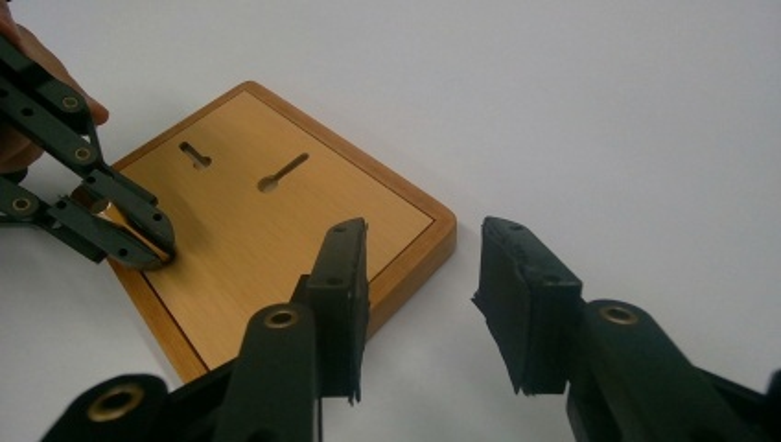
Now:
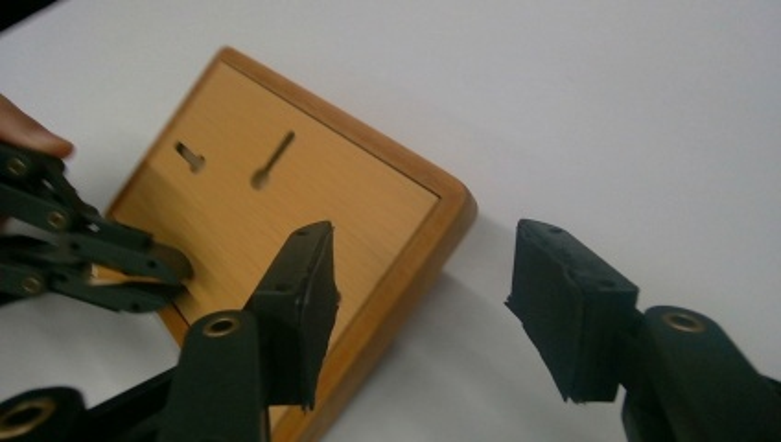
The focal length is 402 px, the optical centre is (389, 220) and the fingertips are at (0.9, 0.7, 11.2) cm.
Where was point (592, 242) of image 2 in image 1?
[549, 239]
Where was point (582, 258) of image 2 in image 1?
[536, 254]
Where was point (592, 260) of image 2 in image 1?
[544, 256]
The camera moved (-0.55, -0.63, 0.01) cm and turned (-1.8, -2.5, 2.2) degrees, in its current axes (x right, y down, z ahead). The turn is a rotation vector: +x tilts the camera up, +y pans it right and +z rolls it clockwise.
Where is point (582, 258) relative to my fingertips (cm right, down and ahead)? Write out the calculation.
In image 1: (536, 254)
Lens distortion: small
Without the rotation = (536, 254) rotated by (1.8, 2.5, -2.2) degrees = (557, 236)
Disparity in x = 557 - 582 = -25 px
Pixels from centre = 557 - 389 = 168 px
Depth = (focal length · move right - pixels from centre · move ahead) / disparity = (402 · (-0.55) - 168 · 0.01) / (-25) = (-221.1 - 1.68) / (-25) = -222.78 / (-25) = 8.9 cm
Right of the camera = (x - centre x) · depth / focal length = (582 - 389) · 8.9 / 402 = 4.3 cm
Down from the camera = (y - centre y) · depth / focal length = (258 - 220) · 8.9 / 402 = 0.8 cm
From the fingertips = (right, down, depth) - fingertips = (4.3, 0.8, 8.9) - (0.9, 0.7, 11.2) = (3.4, 0.1, -2.3) cm
Between the fingers? maybe
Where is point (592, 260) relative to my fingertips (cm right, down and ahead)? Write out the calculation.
In image 1: (544, 256)
Lens distortion: small
Without the rotation = (544, 256) rotated by (1.8, 2.5, -2.2) degrees = (565, 237)
Disparity in x = 565 - 592 = -27 px
Pixels from centre = 565 - 389 = 176 px
Depth = (focal length · move right - pixels from centre · move ahead) / disparity = (402 · (-0.55) - 176 · 0.01) / (-27) = (-221.1 - 1.76) / (-27) = -222.86 / (-27) = 8.3 cm
Right of the camera = (x - centre x) · depth / focal length = (592 - 389) · 8.3 / 402 = 4.2 cm
Down from the camera = (y - centre y) · depth / focal length = (260 - 220) · 8.3 / 402 = 0.8 cm
From the fingertips = (right, down, depth) - fingertips = (4.2, 0.8, 8.3) - (0.9, 0.7, 11.2) = (3.3, 0.1, -2.9) cm
Between the fingers? maybe
